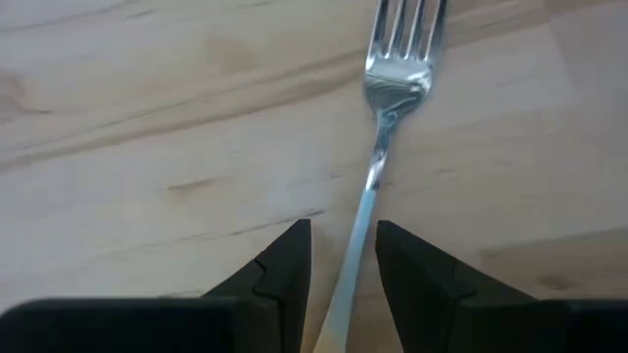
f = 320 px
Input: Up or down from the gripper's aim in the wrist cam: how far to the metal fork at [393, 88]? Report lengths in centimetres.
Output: up: 4.6
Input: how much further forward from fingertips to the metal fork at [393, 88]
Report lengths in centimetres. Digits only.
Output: 2.4
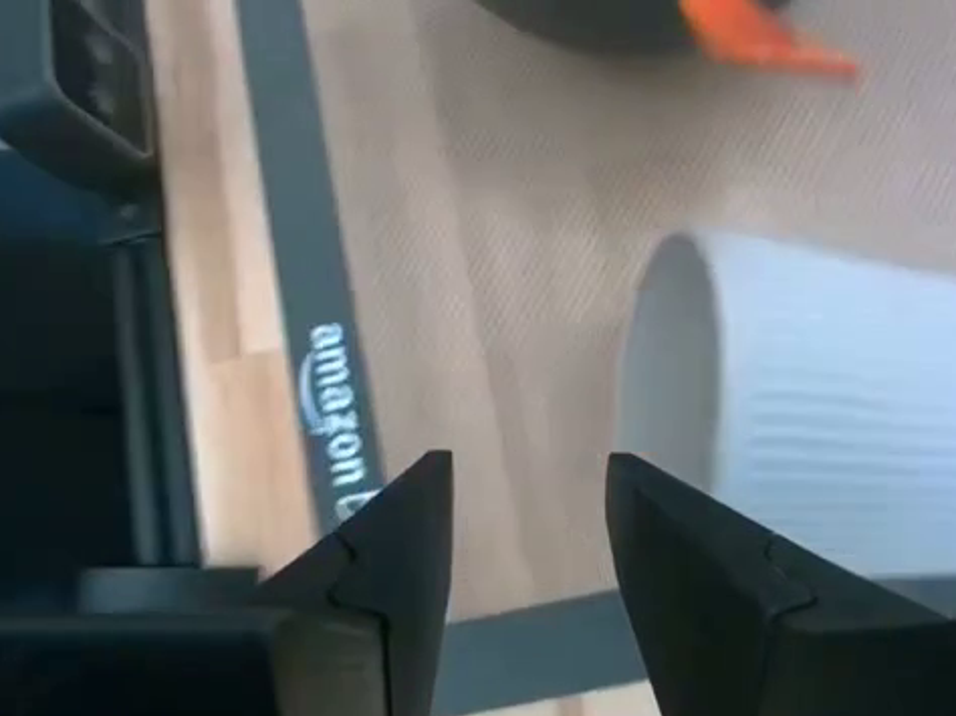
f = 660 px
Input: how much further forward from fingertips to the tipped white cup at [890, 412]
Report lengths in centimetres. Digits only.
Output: 2.2
